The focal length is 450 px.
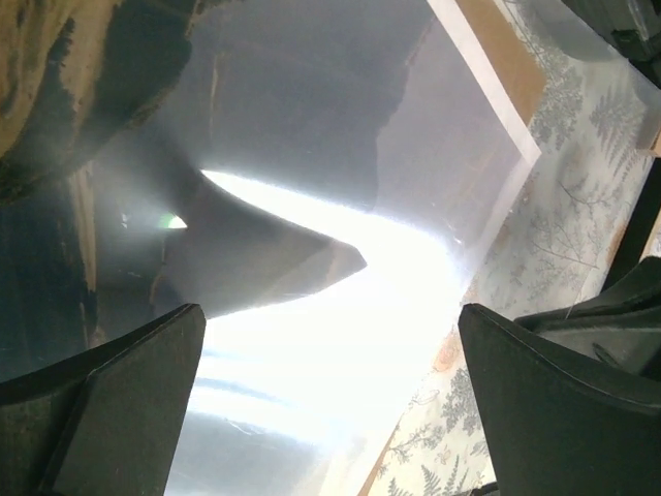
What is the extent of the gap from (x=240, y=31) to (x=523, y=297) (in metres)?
0.26

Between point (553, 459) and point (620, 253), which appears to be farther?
point (620, 253)

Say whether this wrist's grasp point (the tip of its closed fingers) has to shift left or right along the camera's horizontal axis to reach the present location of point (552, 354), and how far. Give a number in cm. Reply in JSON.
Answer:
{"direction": "right", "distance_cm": 4.7}

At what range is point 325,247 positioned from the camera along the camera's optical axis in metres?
0.19

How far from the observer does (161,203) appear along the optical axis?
0.459 feet

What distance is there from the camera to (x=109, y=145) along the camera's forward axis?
0.13 m

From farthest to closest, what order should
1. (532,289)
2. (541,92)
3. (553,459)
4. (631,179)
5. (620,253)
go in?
1. (620,253)
2. (631,179)
3. (532,289)
4. (541,92)
5. (553,459)

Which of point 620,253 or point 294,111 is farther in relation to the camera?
point 620,253

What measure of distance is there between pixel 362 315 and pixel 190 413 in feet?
0.28

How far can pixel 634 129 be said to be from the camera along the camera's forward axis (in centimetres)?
36.1

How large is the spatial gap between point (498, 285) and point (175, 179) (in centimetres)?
22.5

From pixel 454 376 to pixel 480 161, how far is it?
140 mm

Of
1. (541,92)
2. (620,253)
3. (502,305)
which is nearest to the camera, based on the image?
(541,92)

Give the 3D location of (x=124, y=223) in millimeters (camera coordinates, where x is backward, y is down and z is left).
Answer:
(-135, -7, 62)

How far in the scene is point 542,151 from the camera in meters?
0.28

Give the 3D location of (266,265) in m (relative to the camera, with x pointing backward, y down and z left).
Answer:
(-0.170, 0.007, 0.024)

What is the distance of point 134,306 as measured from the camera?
14.3cm

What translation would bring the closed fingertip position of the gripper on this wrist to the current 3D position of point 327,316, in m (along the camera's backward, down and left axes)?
(-0.048, 0.010, 0.002)

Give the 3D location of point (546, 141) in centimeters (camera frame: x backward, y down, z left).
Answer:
(-28.2, -6.9, -13.9)

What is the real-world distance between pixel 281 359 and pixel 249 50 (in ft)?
0.39

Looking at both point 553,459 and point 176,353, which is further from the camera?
point 176,353

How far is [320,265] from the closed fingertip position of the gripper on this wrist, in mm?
40

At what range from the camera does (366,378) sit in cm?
22.5

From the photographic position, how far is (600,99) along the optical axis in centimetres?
31.2

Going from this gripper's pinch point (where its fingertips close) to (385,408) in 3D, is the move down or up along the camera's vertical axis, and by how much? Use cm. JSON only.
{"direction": "down", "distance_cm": 6.8}

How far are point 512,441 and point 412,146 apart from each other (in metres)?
0.13

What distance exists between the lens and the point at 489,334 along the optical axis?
0.12 meters
